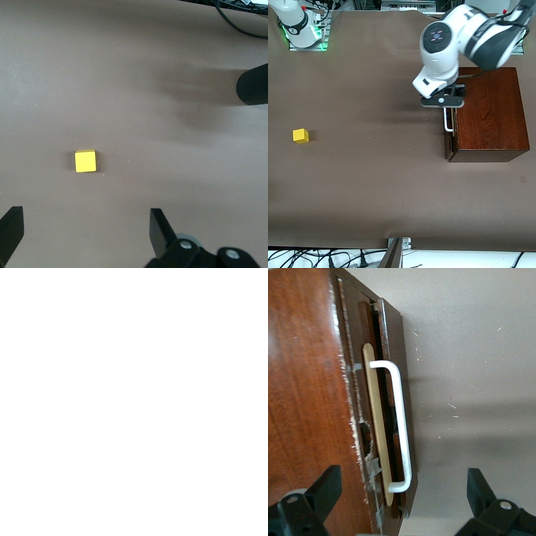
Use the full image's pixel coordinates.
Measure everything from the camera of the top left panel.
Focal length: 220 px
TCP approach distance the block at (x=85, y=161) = 37.0 centimetres
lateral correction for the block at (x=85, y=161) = Left 2.8 centimetres
